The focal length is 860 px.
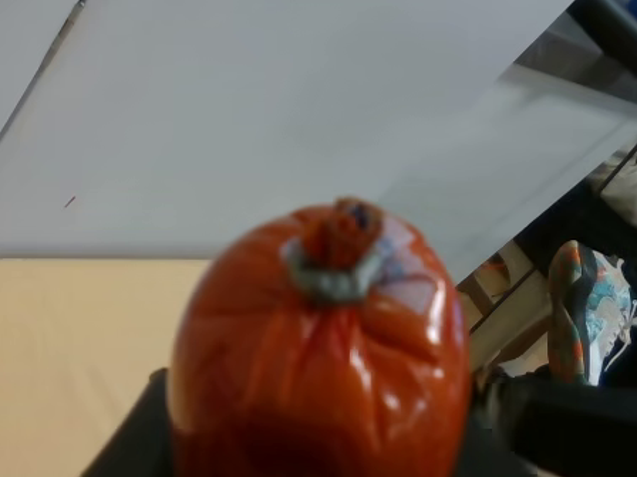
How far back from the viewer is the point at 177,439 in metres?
0.092

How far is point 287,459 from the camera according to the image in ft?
0.256

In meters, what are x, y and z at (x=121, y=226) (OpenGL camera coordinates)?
(-0.149, 0.009, -0.648)

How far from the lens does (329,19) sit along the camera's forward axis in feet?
1.897

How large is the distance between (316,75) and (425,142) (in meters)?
0.217

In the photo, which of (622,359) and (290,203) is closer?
(290,203)

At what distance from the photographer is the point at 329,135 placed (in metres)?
0.705

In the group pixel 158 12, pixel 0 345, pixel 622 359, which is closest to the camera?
pixel 158 12

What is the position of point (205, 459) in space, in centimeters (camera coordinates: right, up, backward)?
(-1.1, -2.1, -8.3)

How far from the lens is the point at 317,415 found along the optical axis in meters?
0.077

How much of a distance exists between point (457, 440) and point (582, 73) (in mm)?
880

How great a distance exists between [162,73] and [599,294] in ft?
4.165

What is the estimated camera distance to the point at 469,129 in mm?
852

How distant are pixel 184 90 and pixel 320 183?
0.236 meters

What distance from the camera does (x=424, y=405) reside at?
8.2cm

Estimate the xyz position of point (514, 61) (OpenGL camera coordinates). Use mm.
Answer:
(172, 157, -779)

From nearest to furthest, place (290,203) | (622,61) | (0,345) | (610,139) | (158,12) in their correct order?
(158,12) → (0,345) → (290,203) → (622,61) → (610,139)

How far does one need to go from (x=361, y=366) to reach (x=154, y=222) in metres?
0.603

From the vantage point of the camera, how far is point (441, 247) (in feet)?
3.577

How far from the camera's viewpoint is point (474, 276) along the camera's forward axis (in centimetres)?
234.9

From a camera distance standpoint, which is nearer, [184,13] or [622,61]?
[184,13]

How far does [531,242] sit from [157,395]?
1883 mm
